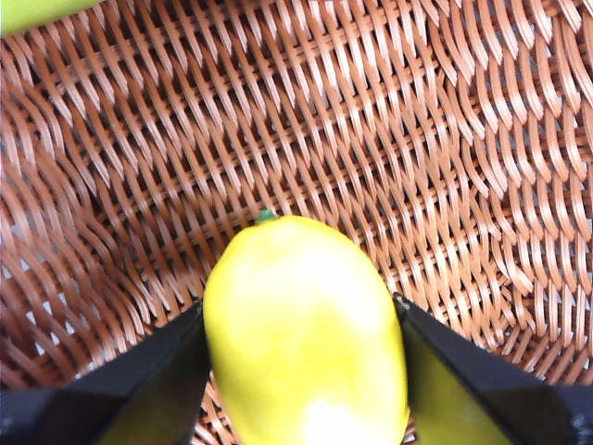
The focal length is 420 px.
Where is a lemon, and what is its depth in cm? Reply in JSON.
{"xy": [303, 334], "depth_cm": 9.9}
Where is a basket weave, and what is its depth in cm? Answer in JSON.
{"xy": [422, 125], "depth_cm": 15.6}
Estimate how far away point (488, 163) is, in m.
0.155
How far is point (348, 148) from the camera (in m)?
0.154
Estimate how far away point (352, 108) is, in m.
0.150
